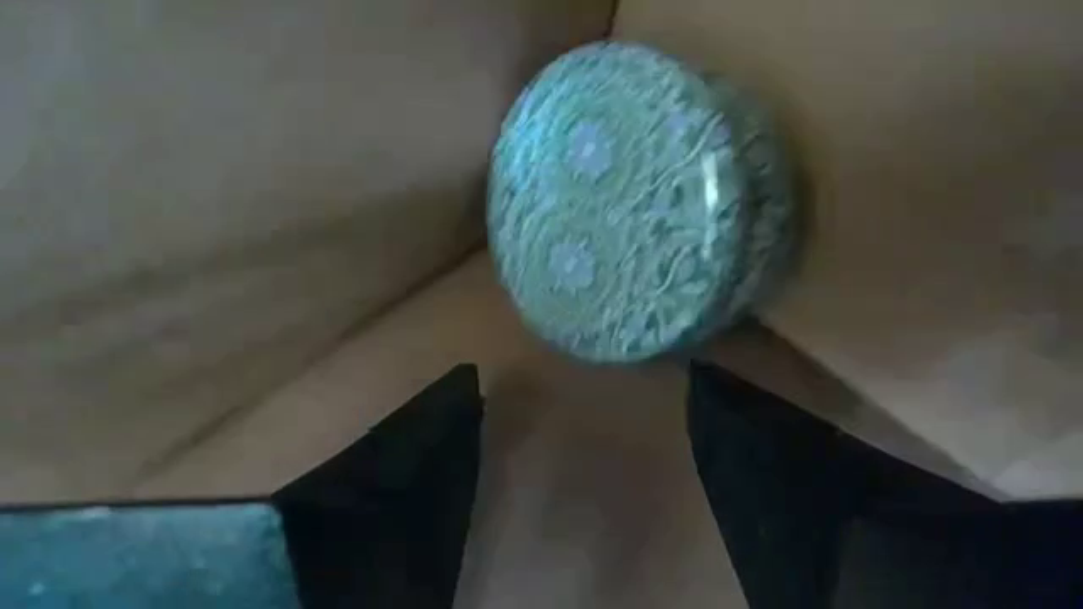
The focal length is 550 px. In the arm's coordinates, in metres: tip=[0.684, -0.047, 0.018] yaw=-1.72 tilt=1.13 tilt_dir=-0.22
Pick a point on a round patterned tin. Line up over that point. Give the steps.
Round patterned tin: at (635, 203)
Going straight down, the gripper lands at: (578, 440)
Error right in the image ≈ 0.003 m
Error up in the image ≈ 0.028 m
Image right, in the arm's axes = (cos(yaw), sin(yaw)) = (cos(-1.72), sin(-1.72)) = (-0.149, -0.989)
Image up, in the arm's axes = (-sin(yaw), cos(yaw)) = (0.989, -0.149)
Move = error right × image right + error up × image up = 0.003 × (-0.149, -0.989) + 0.028 × (0.989, -0.149) = (0.027, -0.007) m
Target = tip + move = (0.684, -0.047) + (0.027, -0.007) = (0.711, -0.054) m
Length of the move = √(0.027² + (-0.007)²) = 0.028 m
Lined up before moving (within 0.02 m)? 0.028 ≥ 0.02, so no
